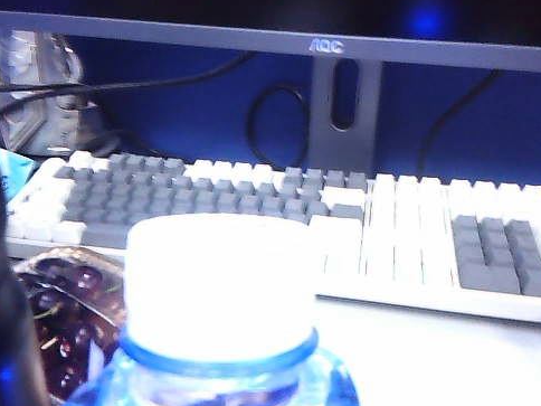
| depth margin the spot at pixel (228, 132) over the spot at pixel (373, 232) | 183 millimetres. |
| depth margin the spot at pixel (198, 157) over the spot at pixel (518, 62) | 270 millimetres. |
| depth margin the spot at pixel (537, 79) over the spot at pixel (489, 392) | 148 millimetres. |
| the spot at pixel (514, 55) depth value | 332 millimetres. |
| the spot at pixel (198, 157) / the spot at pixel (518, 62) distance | 370 millimetres. |
